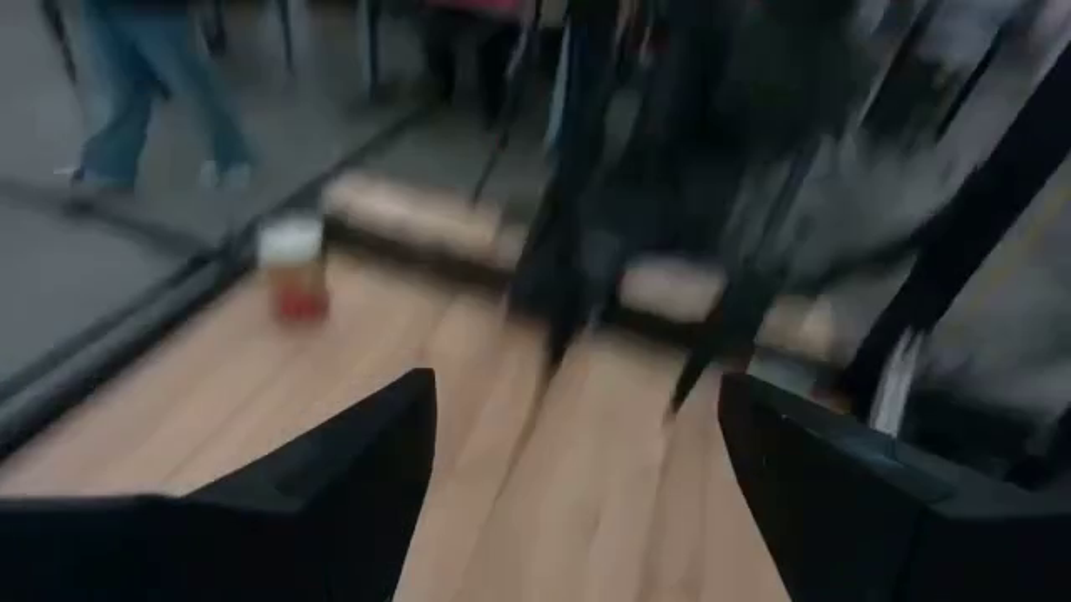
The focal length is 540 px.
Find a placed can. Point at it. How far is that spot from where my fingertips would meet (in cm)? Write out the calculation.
Where the fingertips would meet: pixel (589, 400), depth ≈ 11.0 cm
Placed can: pixel (292, 236), depth ≈ 58.1 cm
Ahead = object depth - fingertip depth = 58.1 - 11.0 = 47.1 cm
Right of the fingertips ≈ -27.6 cm
Down from the fingertips ≈ -9.3 cm
Total distance = √(ahead² + right² + down²) = √(47.1² + (-27.6)² + (-9.3)²) = 55.4 cm
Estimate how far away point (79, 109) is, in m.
2.816
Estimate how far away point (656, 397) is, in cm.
60.7
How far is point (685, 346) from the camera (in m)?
0.662
